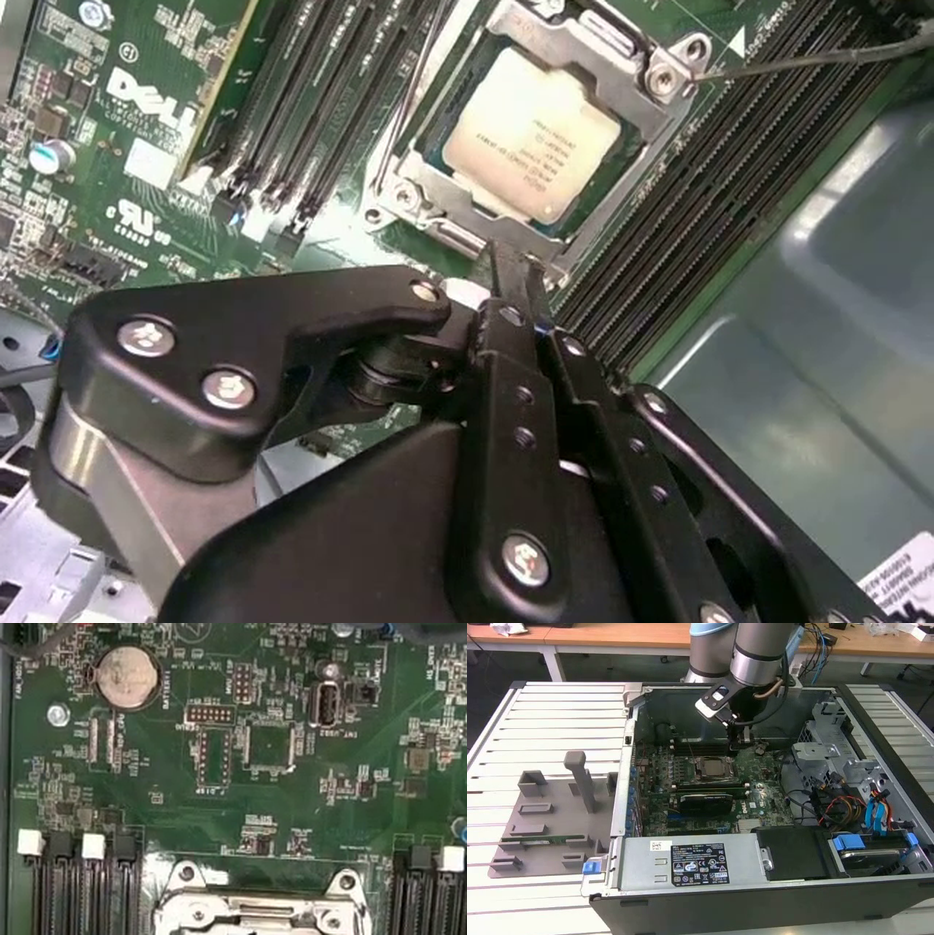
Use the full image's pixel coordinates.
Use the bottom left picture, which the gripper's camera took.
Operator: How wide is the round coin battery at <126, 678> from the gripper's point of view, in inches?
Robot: It measures about 0.8 in.
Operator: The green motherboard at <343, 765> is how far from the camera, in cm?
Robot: Around 19.8 cm.
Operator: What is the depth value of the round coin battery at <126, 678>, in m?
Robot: About 0.189 m from the camera.
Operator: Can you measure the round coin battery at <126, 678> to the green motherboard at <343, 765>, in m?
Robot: ~0.080 m
